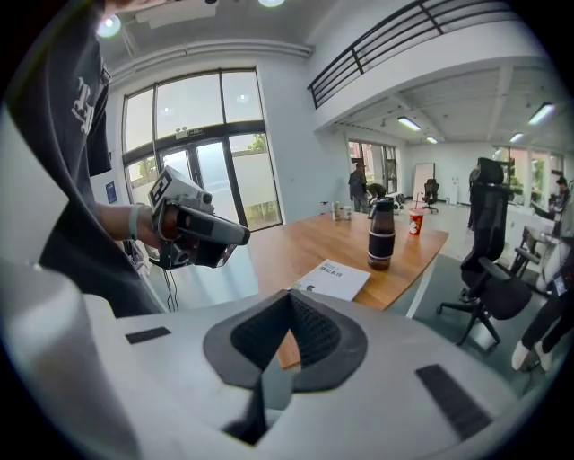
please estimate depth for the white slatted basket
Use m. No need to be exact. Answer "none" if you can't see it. none
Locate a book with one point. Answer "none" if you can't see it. 330,279
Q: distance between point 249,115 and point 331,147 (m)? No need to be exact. Estimated: 2.3 m.
